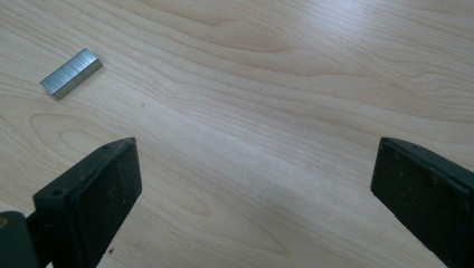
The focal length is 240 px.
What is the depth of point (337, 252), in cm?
13.8
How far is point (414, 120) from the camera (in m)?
0.168
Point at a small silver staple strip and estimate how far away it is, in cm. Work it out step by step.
Location: (72, 73)
Edges: (48, 92), (94, 55)
Span in the image = √((94 - 48)² + (92 - 55)²) = 59 px
Physical span ≈ 3.6 cm
Distance from the camera = focal length · physical span / span in the image = 240 · 3.6 / 59 = 14.6 cm
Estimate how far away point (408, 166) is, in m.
0.073
